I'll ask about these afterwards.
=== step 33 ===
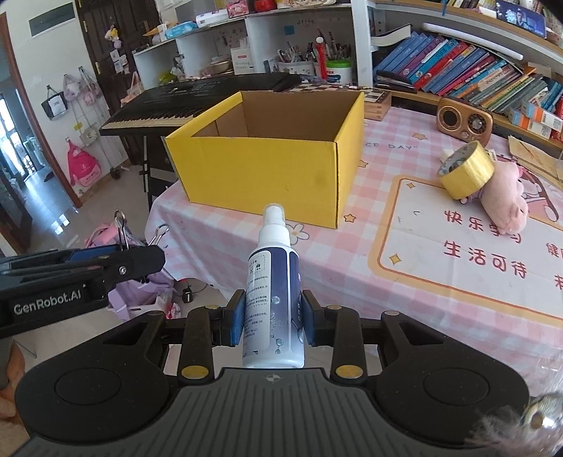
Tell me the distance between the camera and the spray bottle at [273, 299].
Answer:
0.124 m.
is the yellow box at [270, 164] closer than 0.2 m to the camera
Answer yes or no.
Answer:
No.
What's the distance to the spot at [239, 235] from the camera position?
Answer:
0.341 m.
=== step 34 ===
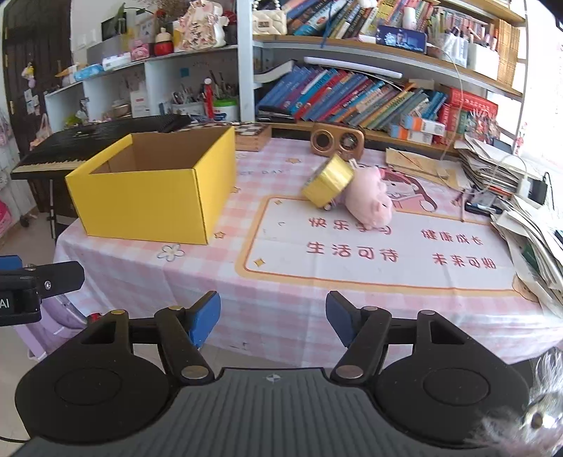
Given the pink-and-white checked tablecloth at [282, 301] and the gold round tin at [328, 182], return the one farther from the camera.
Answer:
The gold round tin.
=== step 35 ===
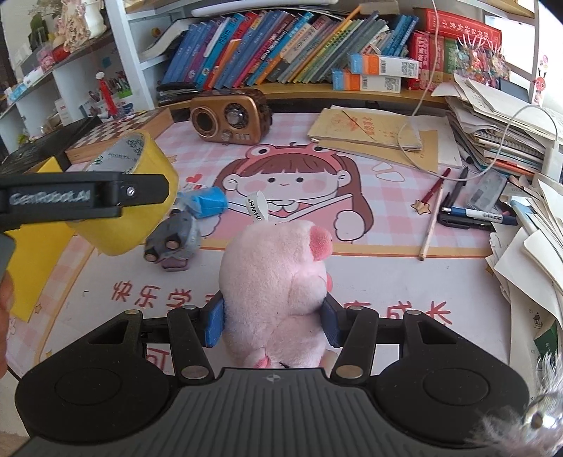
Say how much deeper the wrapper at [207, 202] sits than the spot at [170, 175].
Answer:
0.126 m.
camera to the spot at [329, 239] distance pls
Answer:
0.128 m.
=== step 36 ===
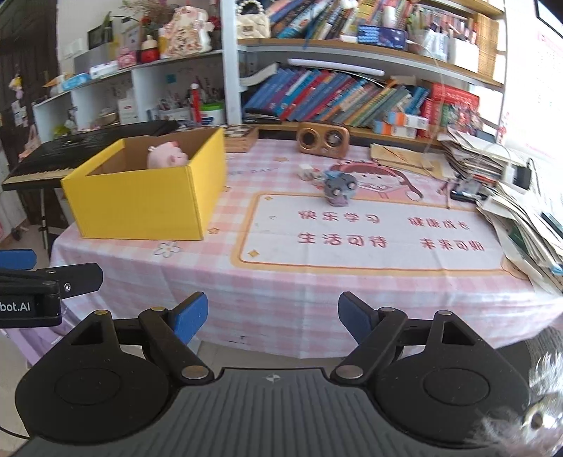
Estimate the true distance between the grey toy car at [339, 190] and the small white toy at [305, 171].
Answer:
0.123 m.
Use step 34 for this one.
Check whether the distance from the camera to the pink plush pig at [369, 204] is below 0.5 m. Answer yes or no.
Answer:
Yes.
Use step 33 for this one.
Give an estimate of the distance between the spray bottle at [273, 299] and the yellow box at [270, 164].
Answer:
0.198 m.
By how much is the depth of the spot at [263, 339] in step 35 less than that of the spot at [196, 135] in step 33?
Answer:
0.265 m.
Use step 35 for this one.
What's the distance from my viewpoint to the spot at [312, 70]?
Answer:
0.502 m.
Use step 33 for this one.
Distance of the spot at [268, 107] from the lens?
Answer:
0.457 m.
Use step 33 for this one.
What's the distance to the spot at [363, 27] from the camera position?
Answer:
0.503 m.
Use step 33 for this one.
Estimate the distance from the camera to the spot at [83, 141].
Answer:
1.866 m.
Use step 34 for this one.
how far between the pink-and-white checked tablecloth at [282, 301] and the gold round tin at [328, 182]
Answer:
0.196 m.
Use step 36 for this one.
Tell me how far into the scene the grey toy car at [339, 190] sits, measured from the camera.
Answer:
0.435 m.
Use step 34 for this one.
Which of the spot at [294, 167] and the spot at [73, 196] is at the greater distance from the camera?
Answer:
The spot at [294, 167].
